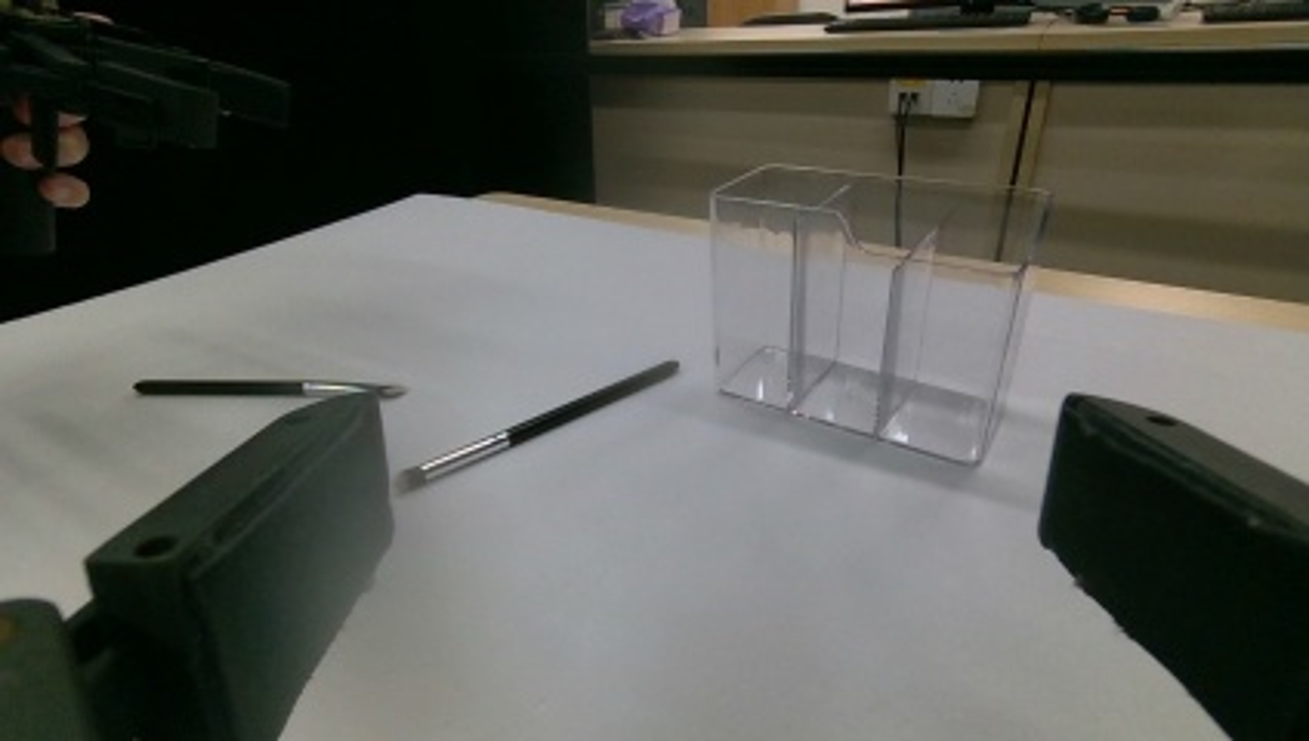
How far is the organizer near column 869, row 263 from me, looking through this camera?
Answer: Around 0.261 m.
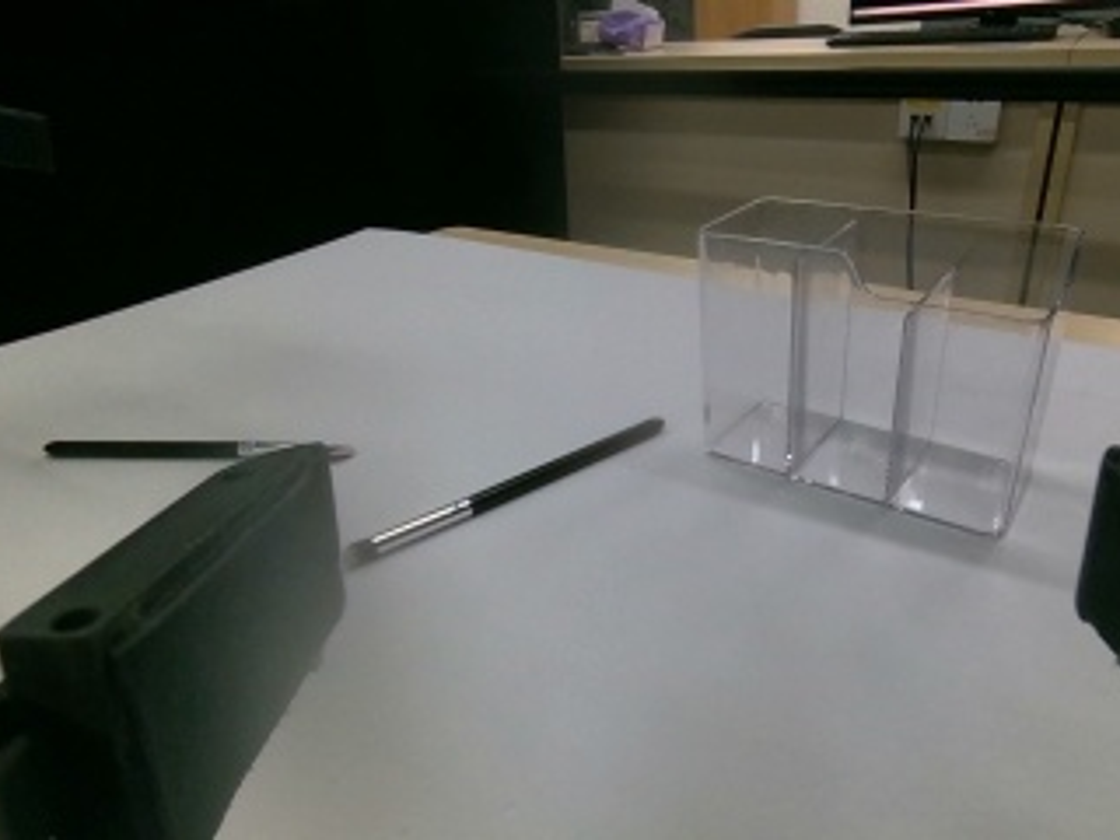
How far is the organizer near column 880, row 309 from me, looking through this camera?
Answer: Around 0.262 m.
